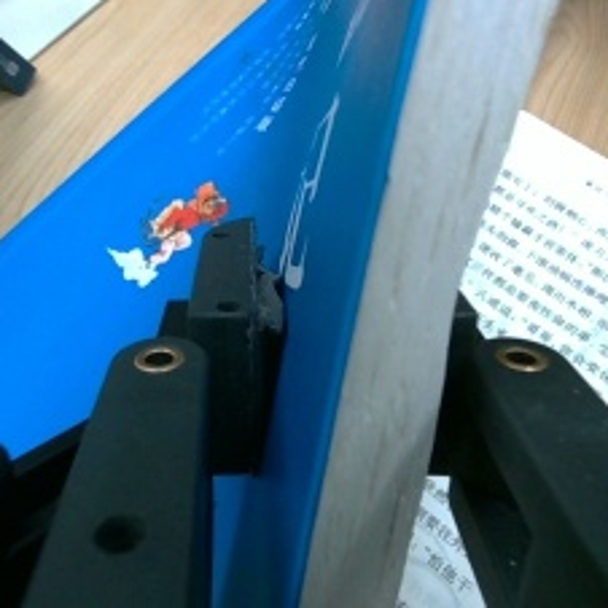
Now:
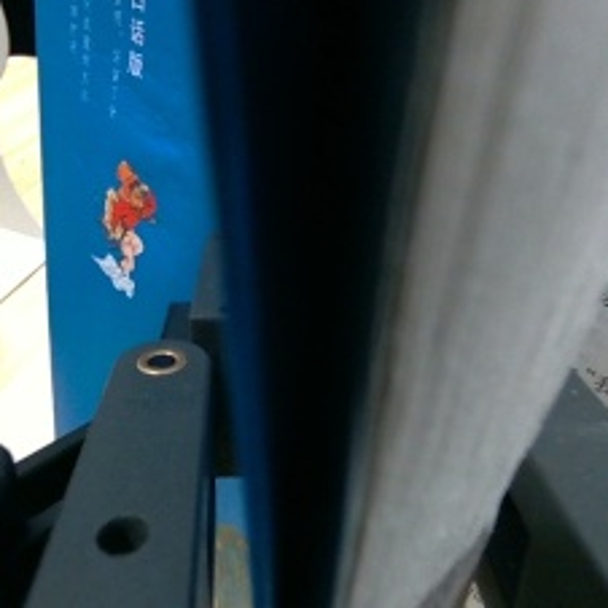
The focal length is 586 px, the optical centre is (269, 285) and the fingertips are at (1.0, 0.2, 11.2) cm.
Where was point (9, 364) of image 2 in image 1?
[52, 104]
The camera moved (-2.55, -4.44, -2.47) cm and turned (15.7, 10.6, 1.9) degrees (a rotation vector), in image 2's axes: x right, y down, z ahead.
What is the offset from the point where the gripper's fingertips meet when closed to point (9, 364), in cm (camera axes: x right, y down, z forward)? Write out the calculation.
In image 1: (52, 104)
Lens distortion: small
Corrected for the turn = (52, 104) rotated by (-15.7, -10.6, -1.9) degrees = (-72, 271)
Parallax in y = 271 − 364 = -93 px
Pixels from centre = 271 − 285 = -14 px
Depth = (focal length × move down − pixels from centre × move ahead) / parallax = (586 × (-4.44) − (-14) × (-2.47)) / (-93) = (-2601.84 − 34.58) / (-93) = -2636.42 / (-93) = 28.3 cm
Right of the camera = (x − centre x) × depth / focal length = (9 − 269) × 28.3 / 586 = -12.6 cm
Down from the camera = (y − centre y) × depth / focal length = (364 − 285) × 28.3 / 586 = 3.8 cm
Offset = (right, down, depth) − fingertips = (-12.6, 3.8, 28.3) − (1.0, 0.2, 11.2) = (-13.6, 3.6, 17.1) cm
Between the fingers? no
